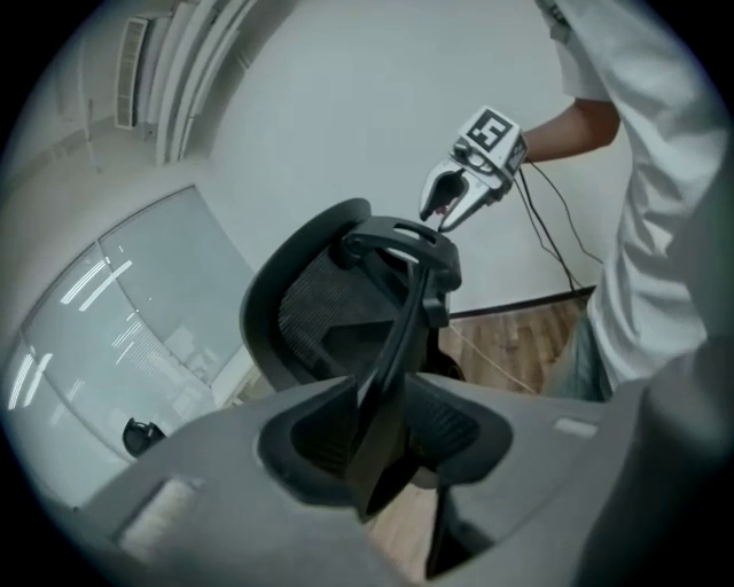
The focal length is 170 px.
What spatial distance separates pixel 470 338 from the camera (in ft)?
3.687

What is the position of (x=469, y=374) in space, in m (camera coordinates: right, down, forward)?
(0.593, 0.513, 0.941)

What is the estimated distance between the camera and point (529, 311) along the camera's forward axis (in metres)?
0.995

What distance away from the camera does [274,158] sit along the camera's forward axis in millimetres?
1005

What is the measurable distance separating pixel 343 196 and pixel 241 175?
1119mm

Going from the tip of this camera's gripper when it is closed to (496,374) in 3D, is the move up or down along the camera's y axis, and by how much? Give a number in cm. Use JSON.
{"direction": "down", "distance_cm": 43.6}

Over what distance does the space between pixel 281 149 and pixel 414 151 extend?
93.8cm

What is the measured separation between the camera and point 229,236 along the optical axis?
1.388 meters

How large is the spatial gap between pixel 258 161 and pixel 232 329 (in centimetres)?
147.9

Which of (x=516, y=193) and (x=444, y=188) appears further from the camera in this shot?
(x=516, y=193)

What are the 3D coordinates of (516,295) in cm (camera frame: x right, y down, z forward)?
(101.7, 2.3, 103.6)

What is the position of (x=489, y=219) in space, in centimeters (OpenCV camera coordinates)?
(65.6, -41.5, 84.3)

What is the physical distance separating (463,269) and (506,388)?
0.769m

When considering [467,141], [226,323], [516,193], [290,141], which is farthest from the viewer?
[226,323]

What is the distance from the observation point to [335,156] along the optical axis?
89.1 centimetres

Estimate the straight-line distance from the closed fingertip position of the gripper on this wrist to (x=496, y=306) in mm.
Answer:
1364

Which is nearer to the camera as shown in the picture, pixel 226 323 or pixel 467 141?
pixel 467 141

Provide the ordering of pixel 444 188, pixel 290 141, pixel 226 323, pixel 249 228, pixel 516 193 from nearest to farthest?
pixel 444 188
pixel 516 193
pixel 290 141
pixel 226 323
pixel 249 228

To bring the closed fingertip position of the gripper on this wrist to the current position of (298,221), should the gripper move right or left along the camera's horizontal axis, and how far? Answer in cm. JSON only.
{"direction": "left", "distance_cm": 62.7}

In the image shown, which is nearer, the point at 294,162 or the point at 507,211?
the point at 507,211

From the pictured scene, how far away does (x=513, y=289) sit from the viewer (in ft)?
3.353

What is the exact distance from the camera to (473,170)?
8.42 inches

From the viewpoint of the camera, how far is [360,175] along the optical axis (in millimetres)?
926

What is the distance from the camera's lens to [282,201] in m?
1.227

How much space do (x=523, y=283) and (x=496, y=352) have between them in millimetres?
506

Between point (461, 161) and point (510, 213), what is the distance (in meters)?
0.861

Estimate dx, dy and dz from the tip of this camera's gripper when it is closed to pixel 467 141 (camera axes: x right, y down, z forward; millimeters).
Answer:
(130, -277, 79)
